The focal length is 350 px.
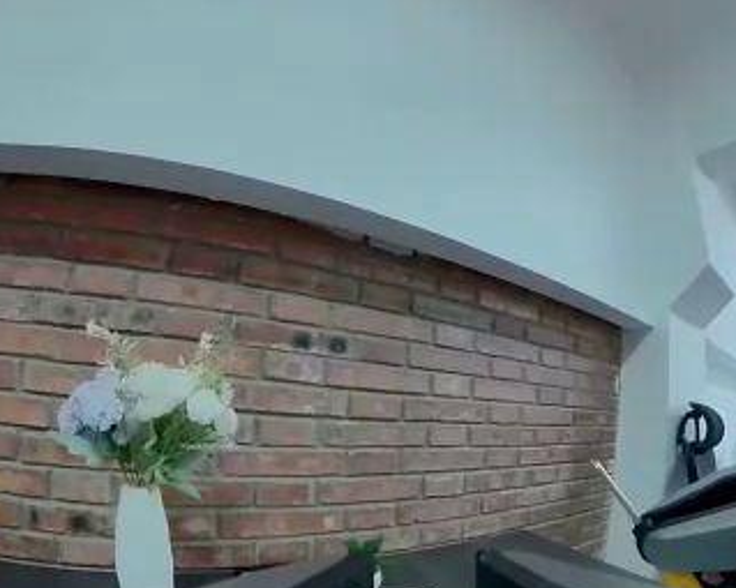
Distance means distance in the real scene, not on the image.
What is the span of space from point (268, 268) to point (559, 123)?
3.032 feet

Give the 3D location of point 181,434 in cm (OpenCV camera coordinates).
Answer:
(-22.7, 15.3, 37.2)

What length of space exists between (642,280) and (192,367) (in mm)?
1287

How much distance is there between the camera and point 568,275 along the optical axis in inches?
32.12

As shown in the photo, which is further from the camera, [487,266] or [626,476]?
[626,476]

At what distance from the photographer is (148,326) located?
22.52 inches

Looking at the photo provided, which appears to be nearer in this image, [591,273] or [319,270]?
[319,270]

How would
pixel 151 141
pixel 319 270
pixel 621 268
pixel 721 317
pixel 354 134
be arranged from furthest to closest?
pixel 721 317
pixel 621 268
pixel 319 270
pixel 354 134
pixel 151 141

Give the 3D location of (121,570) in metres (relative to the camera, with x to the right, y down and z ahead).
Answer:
(-0.324, 0.308, 0.302)

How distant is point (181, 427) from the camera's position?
1.222ft

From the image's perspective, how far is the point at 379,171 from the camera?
0.657 m

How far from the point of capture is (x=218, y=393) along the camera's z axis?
383 mm

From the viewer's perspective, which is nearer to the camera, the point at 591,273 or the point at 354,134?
the point at 354,134

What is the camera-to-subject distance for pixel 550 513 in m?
0.788

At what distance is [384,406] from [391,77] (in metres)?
0.695

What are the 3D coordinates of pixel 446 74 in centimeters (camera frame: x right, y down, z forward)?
(16.6, -53.0, 79.8)

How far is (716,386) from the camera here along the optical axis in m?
1.437

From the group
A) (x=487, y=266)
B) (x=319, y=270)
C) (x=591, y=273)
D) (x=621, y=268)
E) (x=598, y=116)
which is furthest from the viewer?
(x=598, y=116)

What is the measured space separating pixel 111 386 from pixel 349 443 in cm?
44.5

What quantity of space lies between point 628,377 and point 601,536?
604mm

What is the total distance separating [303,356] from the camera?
65.7cm

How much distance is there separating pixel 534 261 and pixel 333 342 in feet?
1.613

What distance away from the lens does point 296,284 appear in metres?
0.687
